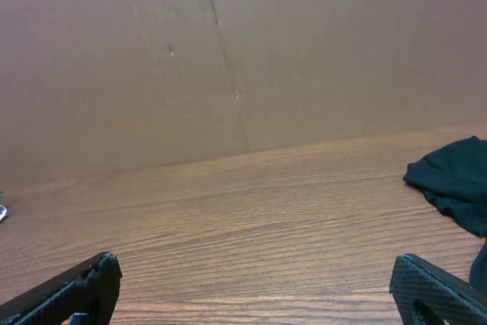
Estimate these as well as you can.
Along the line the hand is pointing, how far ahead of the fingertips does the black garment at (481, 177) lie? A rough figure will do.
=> 10 inches
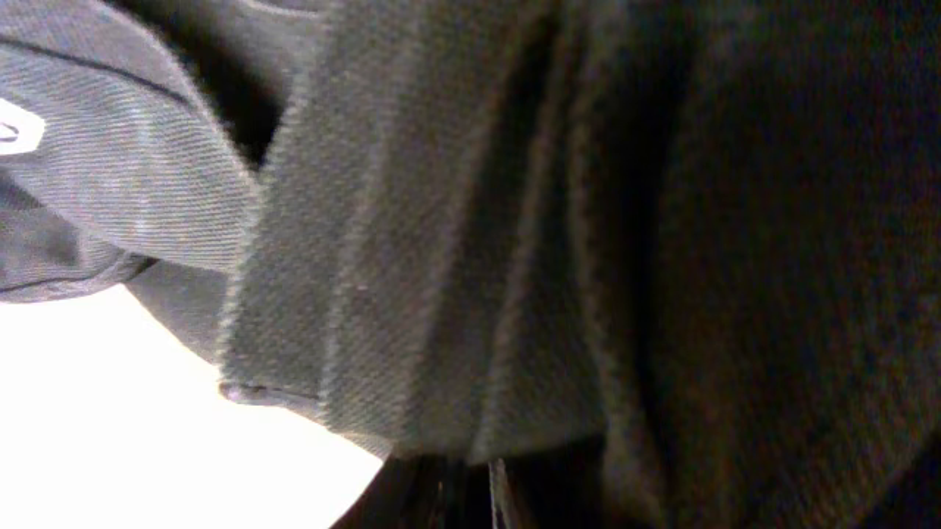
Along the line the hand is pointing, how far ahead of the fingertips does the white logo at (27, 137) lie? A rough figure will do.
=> 1 inch
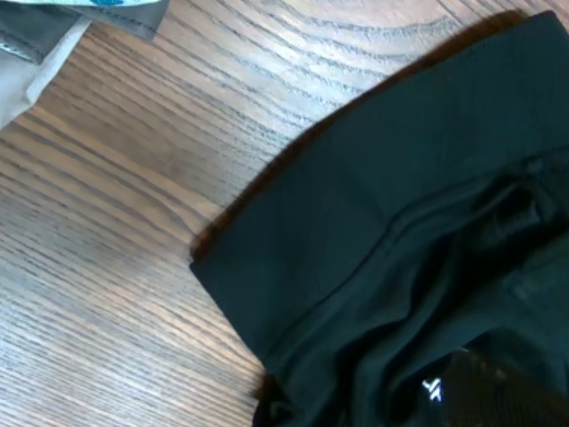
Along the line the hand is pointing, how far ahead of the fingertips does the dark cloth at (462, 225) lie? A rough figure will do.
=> 5 inches
